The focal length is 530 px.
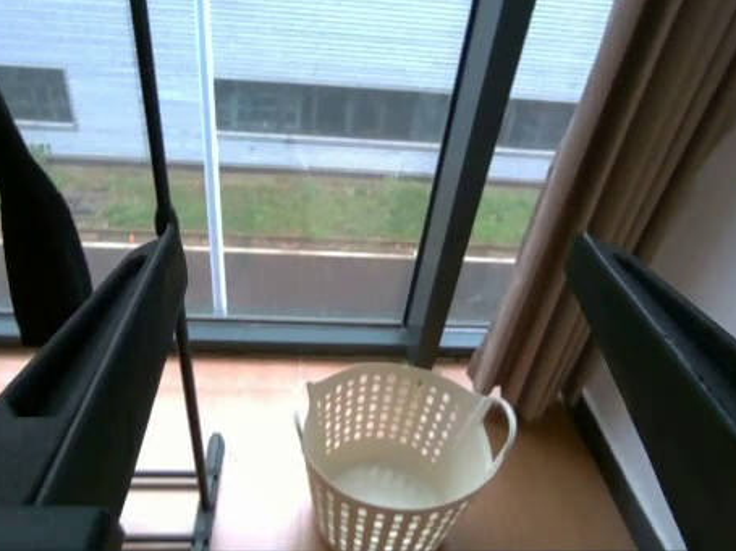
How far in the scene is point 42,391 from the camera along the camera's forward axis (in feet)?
0.394

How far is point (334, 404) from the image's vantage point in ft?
4.512

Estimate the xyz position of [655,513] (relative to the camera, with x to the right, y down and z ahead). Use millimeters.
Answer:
(722, 600, 1340)

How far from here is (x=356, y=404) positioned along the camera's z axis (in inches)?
55.08

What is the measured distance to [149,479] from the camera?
128.7 centimetres

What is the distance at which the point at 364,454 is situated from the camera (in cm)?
138.6

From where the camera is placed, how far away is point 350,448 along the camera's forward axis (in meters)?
1.381

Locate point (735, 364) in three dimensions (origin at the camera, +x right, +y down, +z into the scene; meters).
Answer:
(0.091, 0.022, 0.133)

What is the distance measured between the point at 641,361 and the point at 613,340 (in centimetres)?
1.6

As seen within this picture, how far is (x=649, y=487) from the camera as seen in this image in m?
1.360

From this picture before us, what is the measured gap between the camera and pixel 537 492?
145.1cm

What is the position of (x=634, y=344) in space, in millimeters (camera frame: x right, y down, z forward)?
(77, 20, 156)

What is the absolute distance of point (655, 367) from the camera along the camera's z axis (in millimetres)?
146
